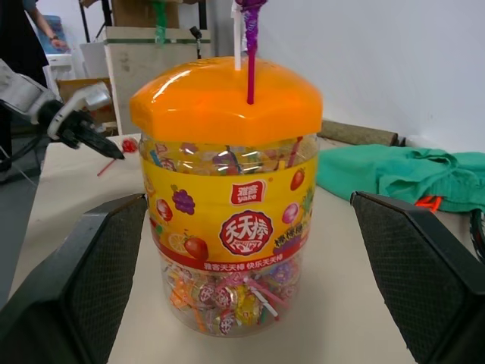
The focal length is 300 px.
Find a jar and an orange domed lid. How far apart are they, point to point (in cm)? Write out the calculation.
Jar: at (229, 164), depth: about 17.5 cm
Orange domed lid: at (194, 104), depth: about 16.6 cm
Difference across the image: about 3.9 cm
Depth difference = 17.5 - 16.6 = 0.9 cm
Distance = sqrt(difference across the image^2 + depth difference^2) = sqrt(3.9^2 + 0.9^2) = 4.0 cm
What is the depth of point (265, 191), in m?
0.18
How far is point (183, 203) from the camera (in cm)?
19.1
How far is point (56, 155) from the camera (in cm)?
65.1
